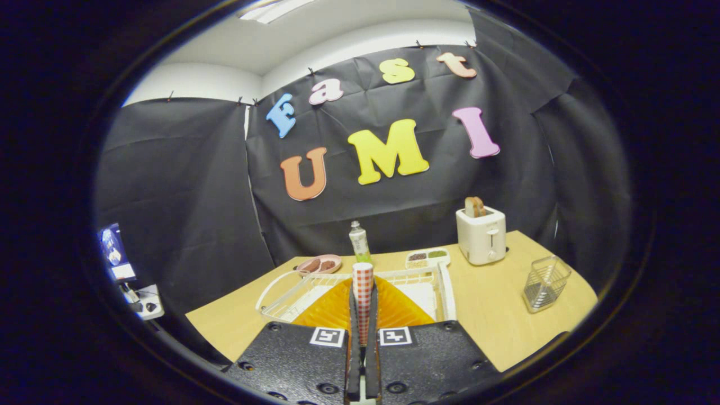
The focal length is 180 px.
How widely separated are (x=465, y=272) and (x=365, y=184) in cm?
64.6

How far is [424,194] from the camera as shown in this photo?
82.1 cm

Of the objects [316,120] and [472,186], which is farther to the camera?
[316,120]

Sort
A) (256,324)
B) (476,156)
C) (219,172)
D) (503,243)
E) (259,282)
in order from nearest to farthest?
(256,324) < (503,243) < (259,282) < (476,156) < (219,172)

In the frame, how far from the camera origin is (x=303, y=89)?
930 millimetres

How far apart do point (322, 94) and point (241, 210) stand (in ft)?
3.265

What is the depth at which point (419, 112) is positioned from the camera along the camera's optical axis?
771 mm

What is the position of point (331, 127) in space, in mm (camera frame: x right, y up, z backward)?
(-189, 508, -912)

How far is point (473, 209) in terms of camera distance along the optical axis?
53.6 centimetres

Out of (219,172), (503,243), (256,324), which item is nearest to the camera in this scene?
(256,324)

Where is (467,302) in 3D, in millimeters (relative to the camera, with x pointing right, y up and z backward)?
(230, -246, -303)

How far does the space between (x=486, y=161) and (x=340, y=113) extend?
827mm

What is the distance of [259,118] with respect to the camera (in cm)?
105.3

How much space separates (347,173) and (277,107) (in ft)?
2.720

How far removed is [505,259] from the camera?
41.9cm

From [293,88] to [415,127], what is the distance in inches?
37.56

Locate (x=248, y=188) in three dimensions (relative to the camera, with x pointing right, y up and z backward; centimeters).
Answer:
(-80.3, 15.0, -105.8)

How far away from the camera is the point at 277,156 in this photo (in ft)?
3.418

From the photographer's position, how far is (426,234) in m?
0.837

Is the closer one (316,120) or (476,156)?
(476,156)

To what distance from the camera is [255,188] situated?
1.072 meters

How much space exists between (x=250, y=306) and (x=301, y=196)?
29.45 inches

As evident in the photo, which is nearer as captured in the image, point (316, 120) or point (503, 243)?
point (503, 243)
